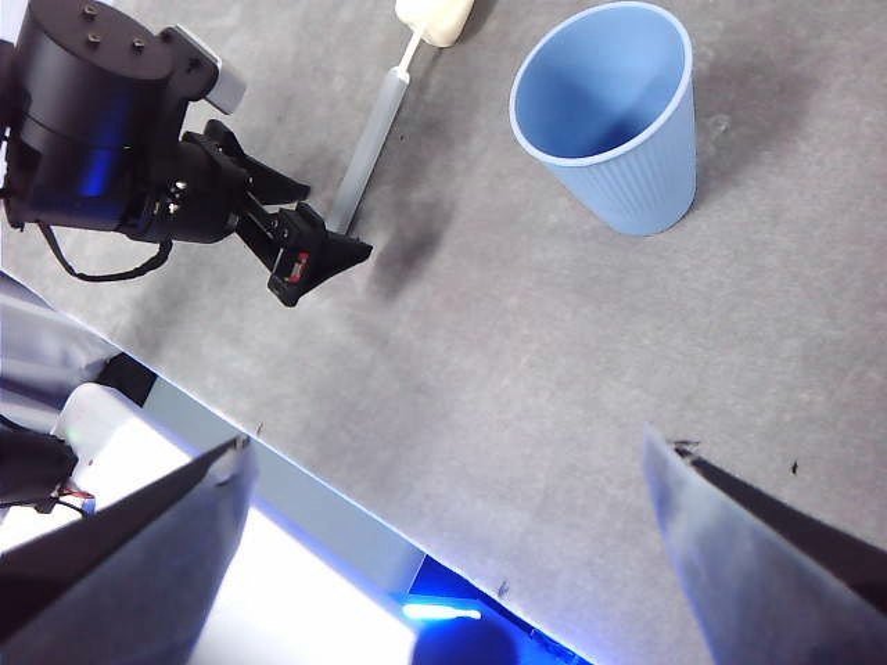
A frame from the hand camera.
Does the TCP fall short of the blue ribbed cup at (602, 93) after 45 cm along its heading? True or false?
false
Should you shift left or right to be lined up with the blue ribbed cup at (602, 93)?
right
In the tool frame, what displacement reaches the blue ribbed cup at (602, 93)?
right 7.9 cm / up 7.0 cm / forward 24.0 cm
